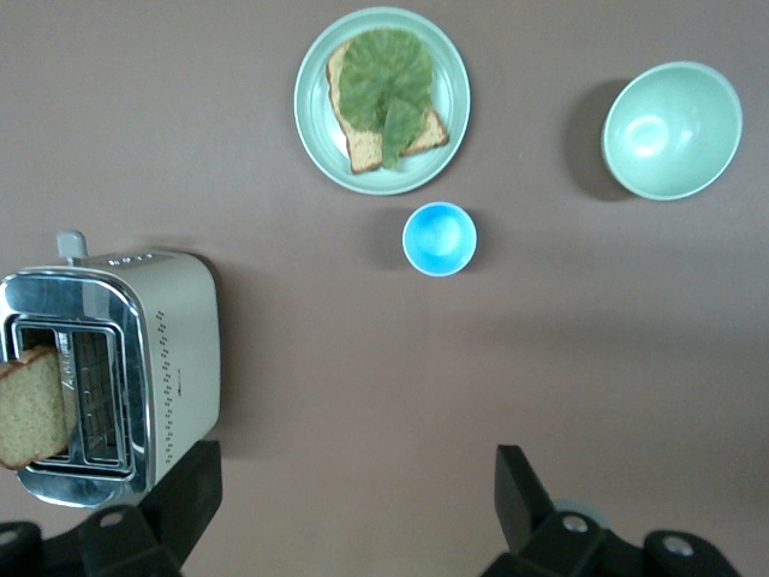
- Along the direction of approach, how far does the bread slice at pixel (31, 406) lie ahead of the tips, in inches? No need to be exact.
- ~11 inches
- Left or right: which way must the jaws travel to line up with the bread slice at pixel (31, 406)?
- left
